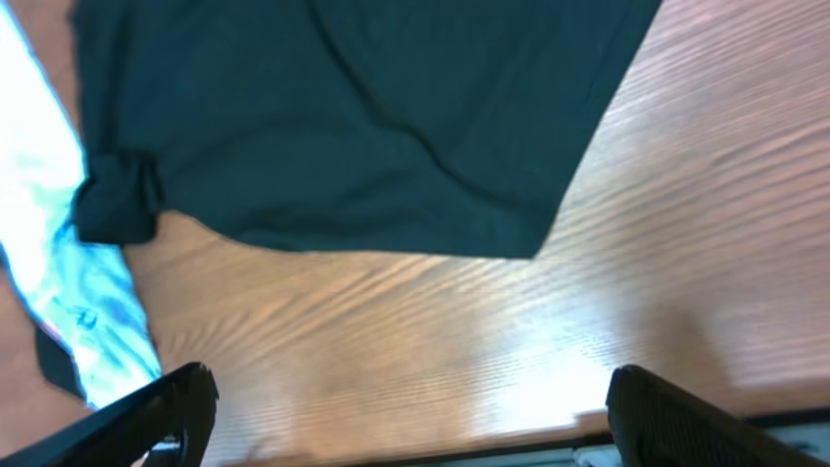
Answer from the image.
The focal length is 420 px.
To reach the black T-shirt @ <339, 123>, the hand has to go left.
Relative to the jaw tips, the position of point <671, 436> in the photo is lower.
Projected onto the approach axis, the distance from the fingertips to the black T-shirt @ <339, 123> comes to 35.2 cm.
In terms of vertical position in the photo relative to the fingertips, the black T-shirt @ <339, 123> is further up.
